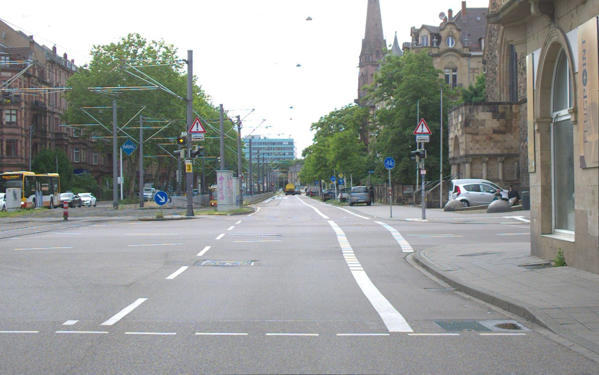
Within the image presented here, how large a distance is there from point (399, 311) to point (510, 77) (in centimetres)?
6620

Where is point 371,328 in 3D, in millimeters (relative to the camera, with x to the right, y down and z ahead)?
(795, 1535, 11426)

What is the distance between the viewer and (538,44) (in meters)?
20.3

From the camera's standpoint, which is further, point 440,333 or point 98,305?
point 98,305

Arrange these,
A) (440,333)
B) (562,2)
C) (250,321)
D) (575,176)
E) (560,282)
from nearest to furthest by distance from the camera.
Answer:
(440,333), (250,321), (560,282), (562,2), (575,176)

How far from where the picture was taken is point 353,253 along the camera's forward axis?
24017 mm

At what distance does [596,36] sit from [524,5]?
308 cm

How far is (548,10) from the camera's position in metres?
18.2

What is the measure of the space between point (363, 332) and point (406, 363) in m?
2.07

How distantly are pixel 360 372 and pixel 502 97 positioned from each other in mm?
72346

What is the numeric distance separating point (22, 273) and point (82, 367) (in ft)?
31.7

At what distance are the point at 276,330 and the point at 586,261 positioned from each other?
763cm

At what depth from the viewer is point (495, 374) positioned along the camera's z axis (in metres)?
8.51

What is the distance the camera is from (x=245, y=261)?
21808mm

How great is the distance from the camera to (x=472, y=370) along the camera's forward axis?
8.72m

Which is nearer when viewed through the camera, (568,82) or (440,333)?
(440,333)

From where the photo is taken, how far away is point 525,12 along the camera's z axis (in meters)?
19.6

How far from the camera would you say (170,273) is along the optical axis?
717 inches

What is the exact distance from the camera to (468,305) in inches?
549

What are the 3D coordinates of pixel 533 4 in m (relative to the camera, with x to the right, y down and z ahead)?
(4.14, -3.13, 18.77)

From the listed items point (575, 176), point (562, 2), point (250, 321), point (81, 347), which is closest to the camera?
point (81, 347)

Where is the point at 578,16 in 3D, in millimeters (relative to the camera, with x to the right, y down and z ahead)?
(4561, -2697, 17341)
